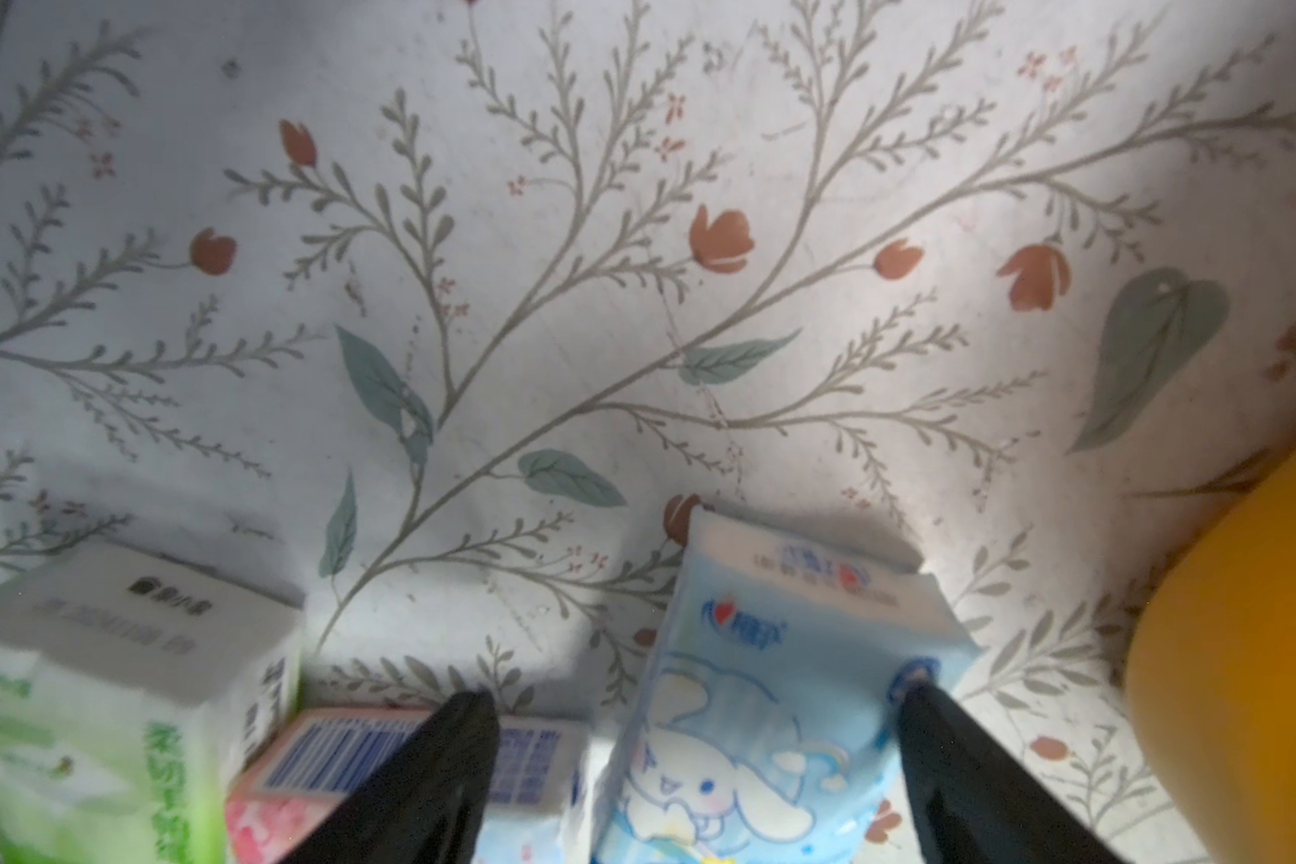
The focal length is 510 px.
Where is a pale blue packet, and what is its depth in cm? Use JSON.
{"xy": [753, 770], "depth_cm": 9.3}
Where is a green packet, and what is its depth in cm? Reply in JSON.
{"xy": [128, 665], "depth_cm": 10.1}
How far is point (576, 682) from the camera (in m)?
0.12
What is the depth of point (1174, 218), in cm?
8.6
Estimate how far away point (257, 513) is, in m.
0.12
